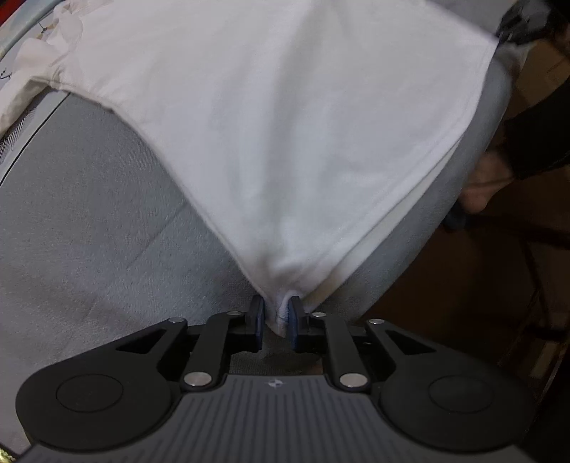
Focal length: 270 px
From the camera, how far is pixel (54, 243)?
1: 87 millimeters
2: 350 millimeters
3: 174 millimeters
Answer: 3
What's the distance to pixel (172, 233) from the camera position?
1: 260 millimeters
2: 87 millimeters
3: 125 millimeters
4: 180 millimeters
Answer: 4
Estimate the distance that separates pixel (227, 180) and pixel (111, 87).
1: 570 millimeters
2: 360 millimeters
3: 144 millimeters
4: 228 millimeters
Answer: 3
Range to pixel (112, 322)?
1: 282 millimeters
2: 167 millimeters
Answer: 2
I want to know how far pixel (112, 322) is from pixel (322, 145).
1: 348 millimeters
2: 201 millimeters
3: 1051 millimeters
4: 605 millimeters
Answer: 2
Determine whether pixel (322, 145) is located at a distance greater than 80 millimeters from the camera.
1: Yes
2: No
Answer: 1
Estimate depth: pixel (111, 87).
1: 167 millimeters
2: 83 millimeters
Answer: 1
